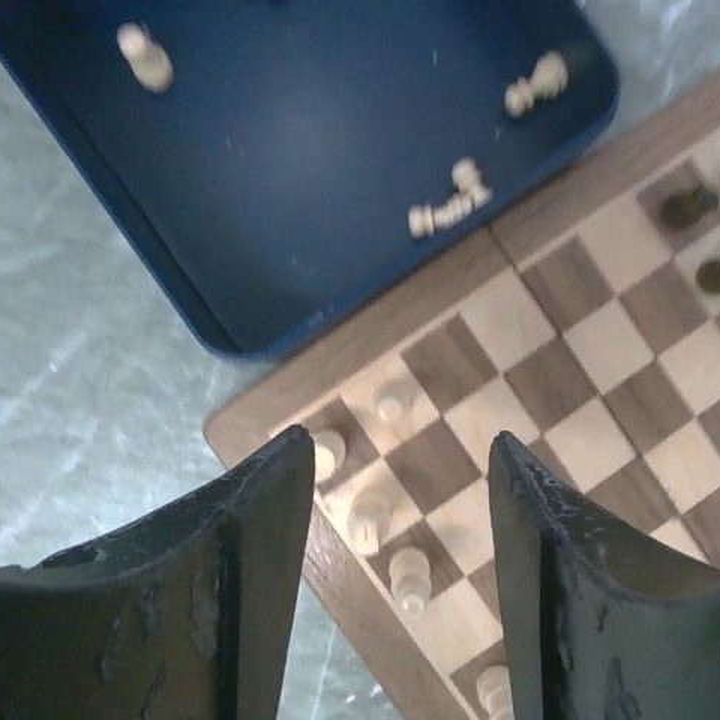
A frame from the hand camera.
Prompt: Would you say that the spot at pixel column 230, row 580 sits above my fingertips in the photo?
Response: no

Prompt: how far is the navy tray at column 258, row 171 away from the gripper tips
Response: 18.2 cm

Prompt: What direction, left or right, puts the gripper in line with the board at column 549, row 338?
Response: right

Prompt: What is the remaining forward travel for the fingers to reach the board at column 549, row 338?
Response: 9.7 cm

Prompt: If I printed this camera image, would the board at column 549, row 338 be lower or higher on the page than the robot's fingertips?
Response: higher

